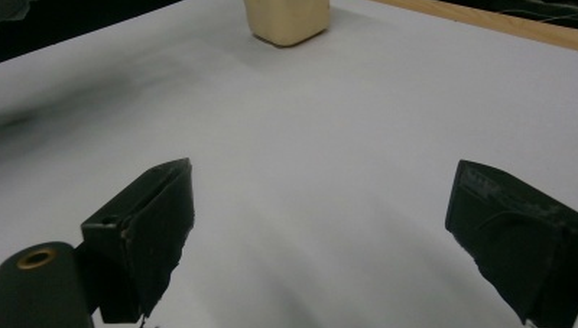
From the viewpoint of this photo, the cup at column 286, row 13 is 33.4 centimeters away.
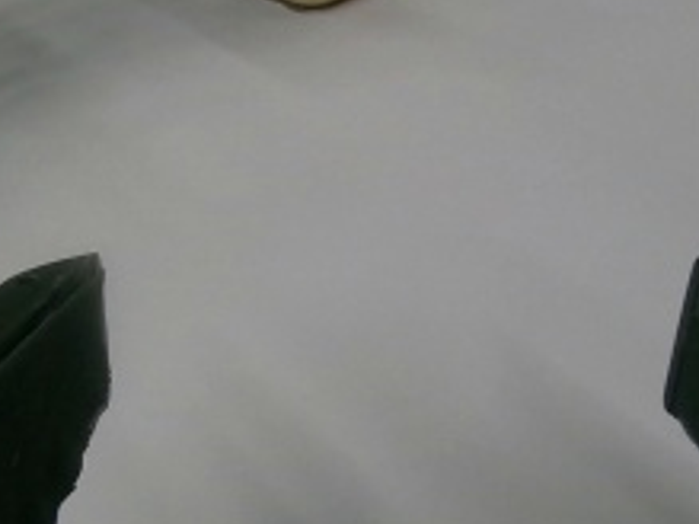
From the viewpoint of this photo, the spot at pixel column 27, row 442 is 7.0 centimeters away.
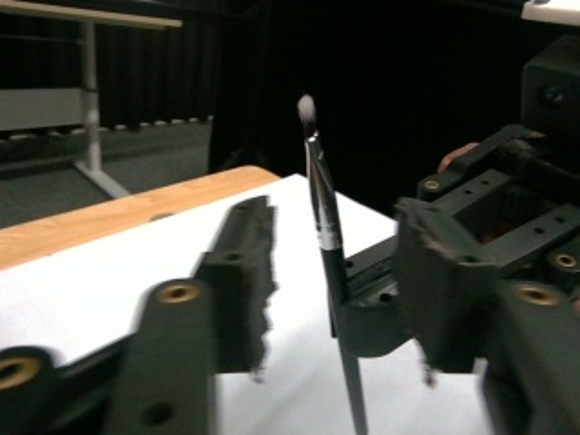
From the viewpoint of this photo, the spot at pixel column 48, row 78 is 179.3 centimeters away.
